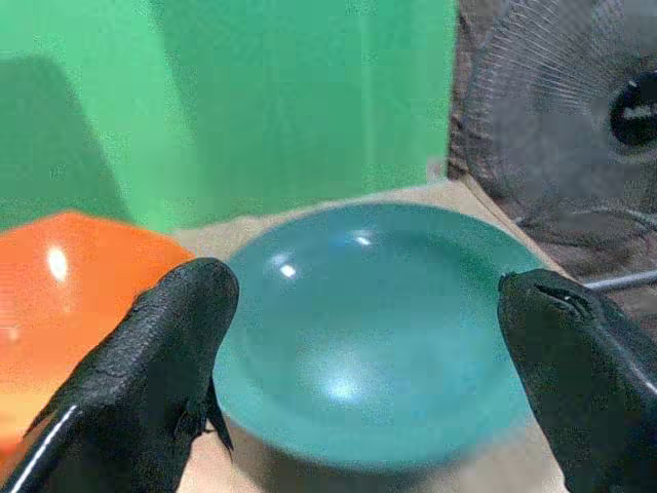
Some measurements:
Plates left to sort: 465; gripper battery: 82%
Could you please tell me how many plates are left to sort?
There are 465 plates left to sort.
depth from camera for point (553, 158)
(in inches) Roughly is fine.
24 inches
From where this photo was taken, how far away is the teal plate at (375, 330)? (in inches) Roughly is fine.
11 inches
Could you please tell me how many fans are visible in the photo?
There is one fan visible.
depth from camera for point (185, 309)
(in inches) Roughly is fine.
3 inches
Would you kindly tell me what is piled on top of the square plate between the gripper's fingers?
The plate between the gripper's fingers is actually round, and nothing is piled on it.
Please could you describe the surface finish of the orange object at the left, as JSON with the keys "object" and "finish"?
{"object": "orange object at the left", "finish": "smooth and glossy"}
